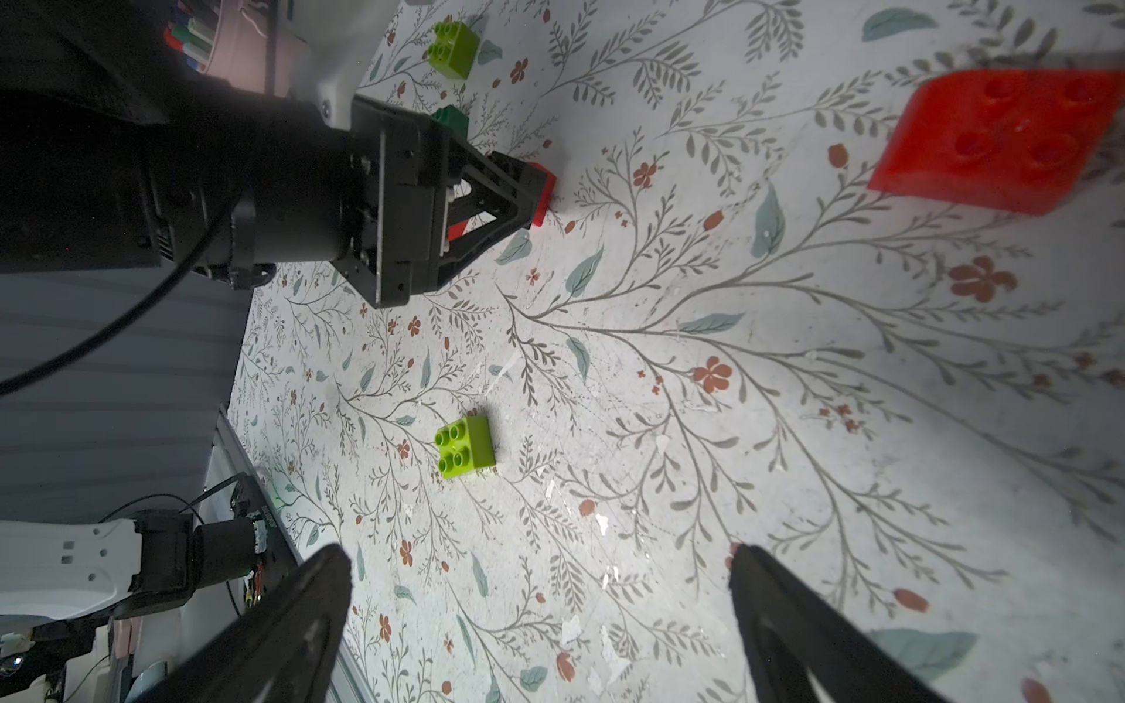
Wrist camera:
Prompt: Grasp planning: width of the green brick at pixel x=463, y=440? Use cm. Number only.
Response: 3.6

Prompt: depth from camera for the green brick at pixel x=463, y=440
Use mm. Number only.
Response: 256

